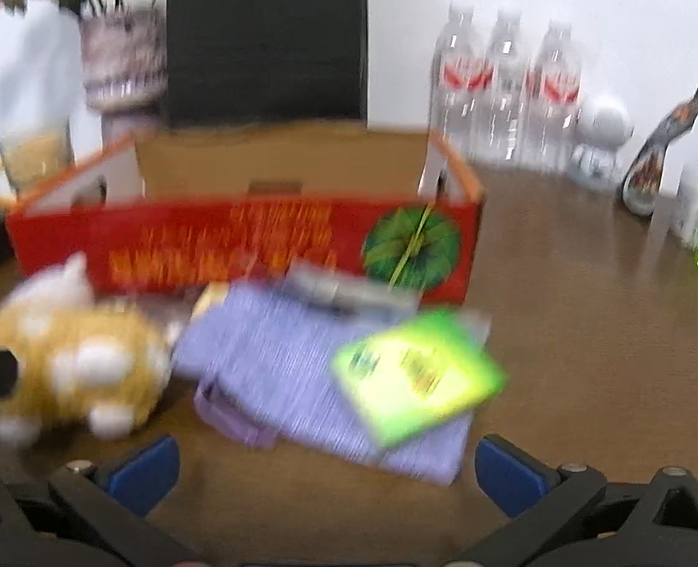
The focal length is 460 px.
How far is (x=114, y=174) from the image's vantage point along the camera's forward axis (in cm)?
41.4

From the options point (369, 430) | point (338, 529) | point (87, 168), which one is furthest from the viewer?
point (87, 168)

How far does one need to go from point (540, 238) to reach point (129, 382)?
1.161 ft

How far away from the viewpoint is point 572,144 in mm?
590

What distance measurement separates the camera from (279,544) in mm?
149

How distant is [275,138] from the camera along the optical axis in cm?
45.2

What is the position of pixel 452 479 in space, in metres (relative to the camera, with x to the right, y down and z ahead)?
(0.044, 0.080, 0.176)

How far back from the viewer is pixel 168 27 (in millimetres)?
499

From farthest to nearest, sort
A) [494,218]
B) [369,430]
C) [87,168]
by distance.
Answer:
1. [494,218]
2. [87,168]
3. [369,430]

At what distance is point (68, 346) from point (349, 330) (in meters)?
0.135

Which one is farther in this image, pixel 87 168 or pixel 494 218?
pixel 494 218

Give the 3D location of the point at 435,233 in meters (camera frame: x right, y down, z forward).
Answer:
(0.050, -0.029, 0.265)

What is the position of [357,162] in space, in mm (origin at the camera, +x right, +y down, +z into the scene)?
(9, -121, 456)

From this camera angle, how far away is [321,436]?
0.190 m

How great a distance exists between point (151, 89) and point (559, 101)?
0.553 meters

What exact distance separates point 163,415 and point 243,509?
0.069 metres

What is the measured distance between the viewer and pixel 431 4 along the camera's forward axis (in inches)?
21.55

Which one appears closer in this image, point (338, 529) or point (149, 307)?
point (338, 529)

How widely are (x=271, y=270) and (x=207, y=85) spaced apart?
1.244 feet

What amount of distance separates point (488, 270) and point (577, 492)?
0.275 metres

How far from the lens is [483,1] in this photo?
20.91 inches

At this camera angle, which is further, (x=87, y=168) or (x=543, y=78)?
(x=543, y=78)

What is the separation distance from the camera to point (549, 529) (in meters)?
0.063
